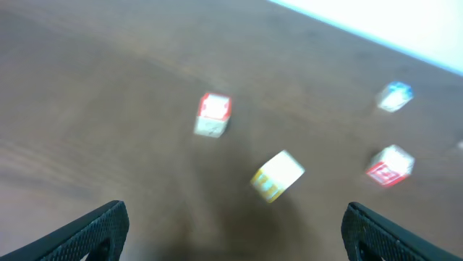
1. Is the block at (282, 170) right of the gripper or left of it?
right
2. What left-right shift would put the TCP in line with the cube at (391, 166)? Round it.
right: 18 cm
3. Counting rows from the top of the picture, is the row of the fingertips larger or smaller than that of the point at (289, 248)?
smaller
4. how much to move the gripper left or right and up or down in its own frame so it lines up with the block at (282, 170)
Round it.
right: 5 cm; down: 6 cm
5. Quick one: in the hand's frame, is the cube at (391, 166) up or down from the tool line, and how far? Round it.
down: 8 cm
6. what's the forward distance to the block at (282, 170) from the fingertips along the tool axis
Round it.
about 11 cm
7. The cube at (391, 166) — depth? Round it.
about 26 cm
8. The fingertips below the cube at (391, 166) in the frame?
yes
